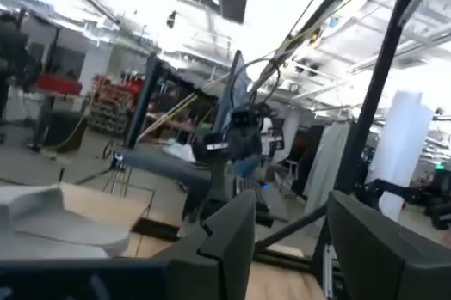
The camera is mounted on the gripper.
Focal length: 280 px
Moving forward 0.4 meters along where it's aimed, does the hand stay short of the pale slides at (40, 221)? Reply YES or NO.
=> NO
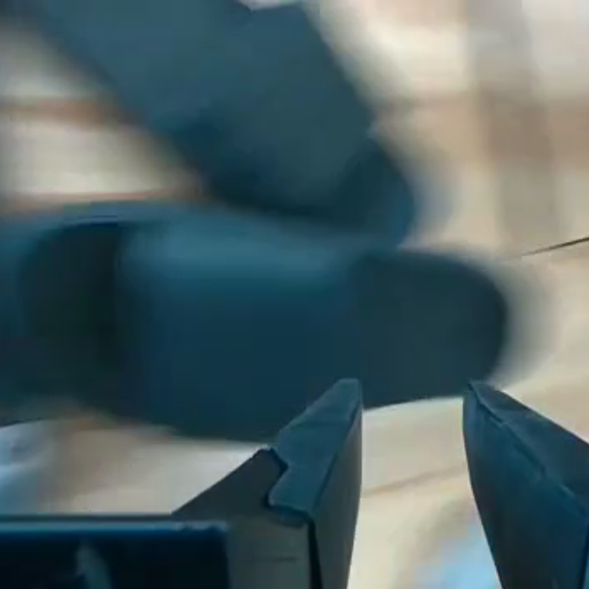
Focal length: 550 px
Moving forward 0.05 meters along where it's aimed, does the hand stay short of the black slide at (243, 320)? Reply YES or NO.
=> YES
